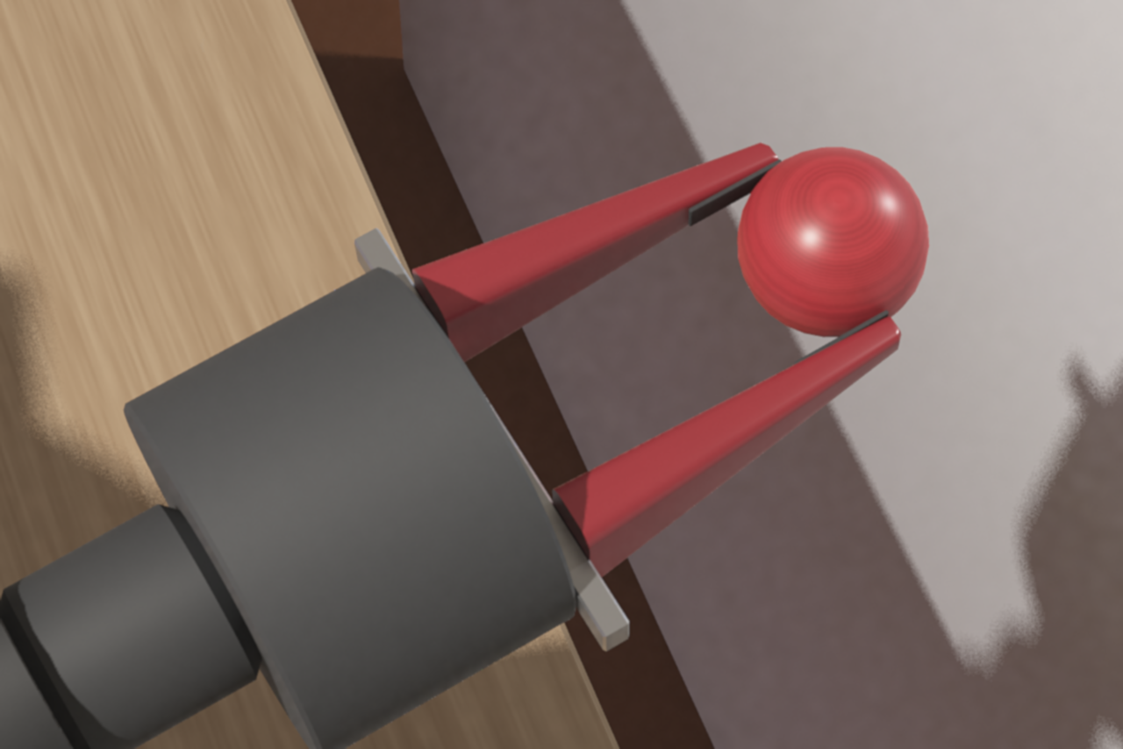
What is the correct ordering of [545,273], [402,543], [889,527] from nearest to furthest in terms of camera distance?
[402,543], [545,273], [889,527]

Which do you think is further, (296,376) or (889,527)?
(889,527)

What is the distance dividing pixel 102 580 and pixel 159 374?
1.238 feet

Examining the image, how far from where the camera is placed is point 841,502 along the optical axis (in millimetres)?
1315

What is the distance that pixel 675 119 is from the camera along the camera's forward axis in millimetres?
1375

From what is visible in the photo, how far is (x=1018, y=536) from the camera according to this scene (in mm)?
1096

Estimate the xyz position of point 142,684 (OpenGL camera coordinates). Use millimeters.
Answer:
(-80, -59, -541)

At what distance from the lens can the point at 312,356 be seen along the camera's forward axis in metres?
0.541

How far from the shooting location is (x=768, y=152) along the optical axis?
0.593 meters

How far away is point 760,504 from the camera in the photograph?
1460 mm

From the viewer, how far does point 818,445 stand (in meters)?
1.321

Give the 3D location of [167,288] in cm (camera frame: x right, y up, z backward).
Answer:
(-13.0, 2.9, -93.3)

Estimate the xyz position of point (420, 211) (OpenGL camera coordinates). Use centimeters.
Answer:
(-9.8, 11.3, -196.7)

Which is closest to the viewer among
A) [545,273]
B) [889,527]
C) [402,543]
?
[402,543]

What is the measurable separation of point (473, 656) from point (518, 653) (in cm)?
31.7

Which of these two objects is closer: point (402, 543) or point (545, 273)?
point (402, 543)

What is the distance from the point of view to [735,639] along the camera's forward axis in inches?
63.49

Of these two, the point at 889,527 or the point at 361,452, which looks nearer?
the point at 361,452

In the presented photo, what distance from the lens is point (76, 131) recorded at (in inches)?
37.98

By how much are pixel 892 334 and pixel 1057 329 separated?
424 millimetres

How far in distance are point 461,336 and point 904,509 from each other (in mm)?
671

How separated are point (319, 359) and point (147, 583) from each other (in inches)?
2.14

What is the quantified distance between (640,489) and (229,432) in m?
0.082
